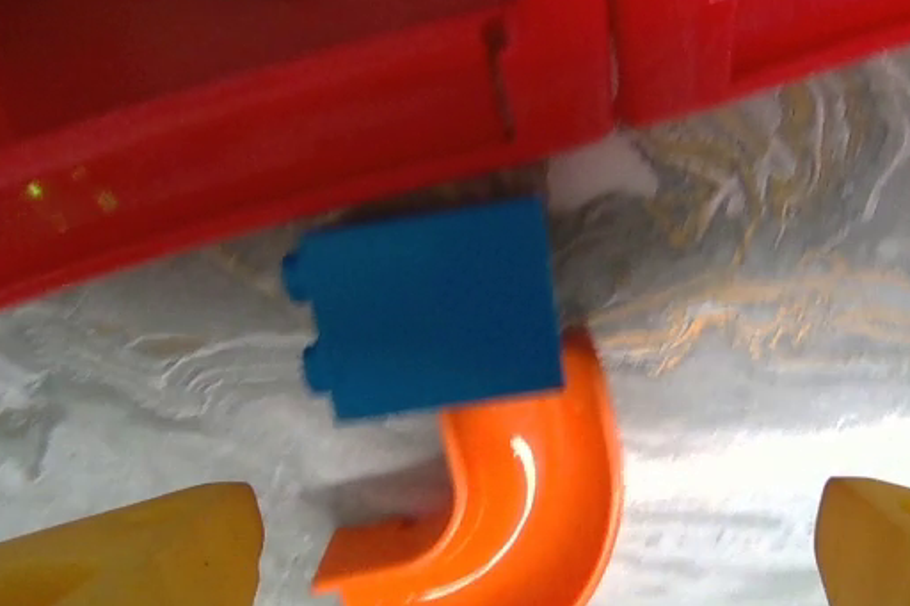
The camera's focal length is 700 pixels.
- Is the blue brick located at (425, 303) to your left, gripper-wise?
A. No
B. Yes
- B.
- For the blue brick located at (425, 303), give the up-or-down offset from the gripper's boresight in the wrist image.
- Up by 1.8 centimetres.
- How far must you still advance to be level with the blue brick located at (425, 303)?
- 2.7 centimetres.
